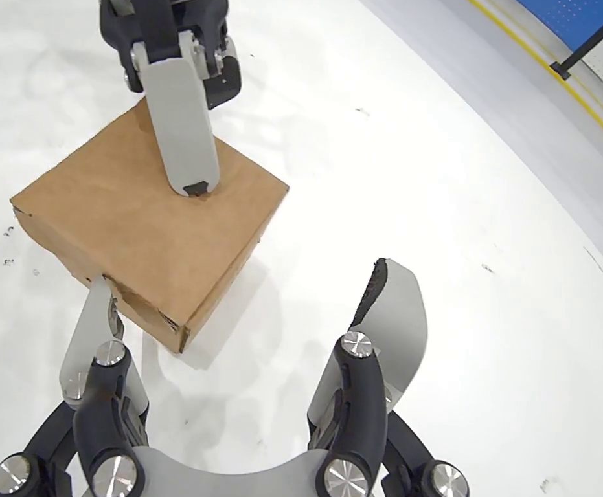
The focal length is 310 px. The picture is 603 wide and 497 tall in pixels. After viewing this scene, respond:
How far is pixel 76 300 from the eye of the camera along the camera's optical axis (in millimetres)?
161

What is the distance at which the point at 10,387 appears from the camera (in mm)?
133

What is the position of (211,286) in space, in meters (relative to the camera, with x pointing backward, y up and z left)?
(-0.114, -0.014, 0.035)

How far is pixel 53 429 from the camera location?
0.067 meters

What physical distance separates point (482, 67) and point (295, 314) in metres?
2.058

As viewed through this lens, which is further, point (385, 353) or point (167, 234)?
point (167, 234)

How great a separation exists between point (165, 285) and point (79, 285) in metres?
0.100

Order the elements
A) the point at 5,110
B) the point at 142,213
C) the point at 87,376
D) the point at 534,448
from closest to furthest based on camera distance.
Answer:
the point at 87,376 < the point at 142,213 < the point at 5,110 < the point at 534,448

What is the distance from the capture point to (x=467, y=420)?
220 millimetres

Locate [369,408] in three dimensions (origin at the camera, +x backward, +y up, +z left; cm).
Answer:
(-7.6, -3.9, -1.6)

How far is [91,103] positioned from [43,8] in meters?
0.125

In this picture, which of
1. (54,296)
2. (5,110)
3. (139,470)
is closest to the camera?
(139,470)

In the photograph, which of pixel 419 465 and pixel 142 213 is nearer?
pixel 419 465

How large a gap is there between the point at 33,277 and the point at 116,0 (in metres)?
0.151

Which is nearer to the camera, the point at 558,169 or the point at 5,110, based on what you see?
the point at 5,110

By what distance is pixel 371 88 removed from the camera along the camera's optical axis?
33.0 centimetres

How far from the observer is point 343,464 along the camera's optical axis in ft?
0.194

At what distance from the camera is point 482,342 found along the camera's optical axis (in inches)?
9.88

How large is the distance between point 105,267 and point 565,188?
193.8 centimetres

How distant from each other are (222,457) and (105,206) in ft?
0.473

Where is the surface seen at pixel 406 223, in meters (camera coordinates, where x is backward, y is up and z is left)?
(-0.273, 0.020, -0.083)

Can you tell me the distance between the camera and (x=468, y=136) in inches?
13.80

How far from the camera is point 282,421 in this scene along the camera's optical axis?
17.7 cm
